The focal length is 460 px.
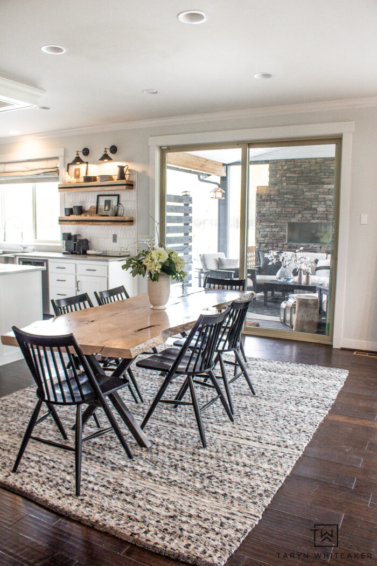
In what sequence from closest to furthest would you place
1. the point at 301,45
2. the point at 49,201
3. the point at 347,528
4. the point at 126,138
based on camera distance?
the point at 347,528
the point at 301,45
the point at 126,138
the point at 49,201

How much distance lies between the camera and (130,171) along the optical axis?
20.4 ft

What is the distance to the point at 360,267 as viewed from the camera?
4980 mm

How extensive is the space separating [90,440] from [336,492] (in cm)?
147

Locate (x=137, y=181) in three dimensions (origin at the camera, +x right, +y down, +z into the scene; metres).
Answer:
(-0.70, -1.36, 6.19)

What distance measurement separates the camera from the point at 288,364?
443 centimetres

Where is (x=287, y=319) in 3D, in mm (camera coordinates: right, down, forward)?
(1188, 443, 5504)

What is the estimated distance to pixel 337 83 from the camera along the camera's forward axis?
4.26 metres

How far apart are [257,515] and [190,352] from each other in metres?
1.40

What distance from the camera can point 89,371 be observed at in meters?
2.34

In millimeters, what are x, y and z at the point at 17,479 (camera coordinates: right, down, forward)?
(-907, 1041, 2428)

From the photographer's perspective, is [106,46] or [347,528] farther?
[106,46]

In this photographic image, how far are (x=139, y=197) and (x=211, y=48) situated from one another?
114 inches

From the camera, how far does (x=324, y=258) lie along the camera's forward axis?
17.2 ft

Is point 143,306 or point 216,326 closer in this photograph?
point 216,326

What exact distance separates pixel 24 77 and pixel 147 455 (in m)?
3.64

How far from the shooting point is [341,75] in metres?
4.03

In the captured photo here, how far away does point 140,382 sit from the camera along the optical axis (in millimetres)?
3902

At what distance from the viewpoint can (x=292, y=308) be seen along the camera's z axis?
5480mm

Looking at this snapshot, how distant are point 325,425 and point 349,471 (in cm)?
59

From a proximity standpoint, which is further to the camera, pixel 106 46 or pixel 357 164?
pixel 357 164

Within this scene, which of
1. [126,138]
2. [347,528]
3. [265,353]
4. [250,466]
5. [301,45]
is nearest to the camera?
[347,528]

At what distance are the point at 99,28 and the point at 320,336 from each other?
386 centimetres
